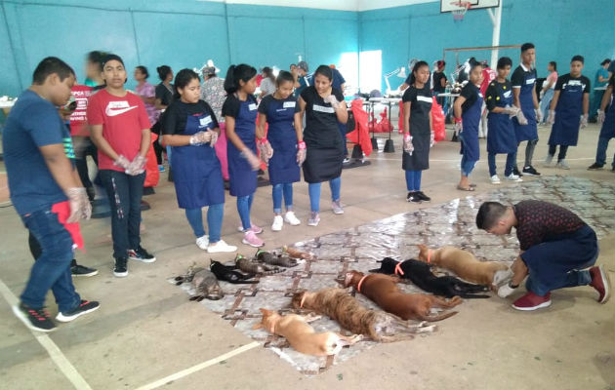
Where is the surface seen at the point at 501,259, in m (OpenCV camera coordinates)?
(1.56, 0.52, 3.44)

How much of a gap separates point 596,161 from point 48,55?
1271cm

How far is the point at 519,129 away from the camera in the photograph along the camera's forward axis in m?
6.02

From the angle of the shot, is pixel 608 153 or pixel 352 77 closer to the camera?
pixel 608 153

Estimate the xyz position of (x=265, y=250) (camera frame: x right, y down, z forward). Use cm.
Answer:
(-39, 50, 389)

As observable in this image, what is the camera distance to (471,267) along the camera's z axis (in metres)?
3.05

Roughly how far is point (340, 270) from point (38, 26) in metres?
11.7

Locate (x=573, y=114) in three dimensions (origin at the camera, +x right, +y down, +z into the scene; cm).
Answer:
(389, -118, 623)

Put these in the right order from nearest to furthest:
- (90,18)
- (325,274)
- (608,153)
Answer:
1. (325,274)
2. (608,153)
3. (90,18)

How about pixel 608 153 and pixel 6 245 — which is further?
pixel 608 153

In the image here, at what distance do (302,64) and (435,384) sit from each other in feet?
26.7

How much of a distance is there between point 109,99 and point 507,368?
10.1ft

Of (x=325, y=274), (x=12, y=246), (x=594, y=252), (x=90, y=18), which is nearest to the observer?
(x=594, y=252)

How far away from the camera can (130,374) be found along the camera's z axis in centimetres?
225

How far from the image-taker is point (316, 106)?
4230 millimetres

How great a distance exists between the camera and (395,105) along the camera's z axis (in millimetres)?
17719

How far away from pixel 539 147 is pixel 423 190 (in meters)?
4.19

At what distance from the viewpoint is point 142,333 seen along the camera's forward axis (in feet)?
8.63

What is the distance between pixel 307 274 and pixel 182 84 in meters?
1.78

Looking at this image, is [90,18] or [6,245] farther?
[90,18]

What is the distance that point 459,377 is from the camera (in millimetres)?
2109

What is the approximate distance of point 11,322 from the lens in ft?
9.36

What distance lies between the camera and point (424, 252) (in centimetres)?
337
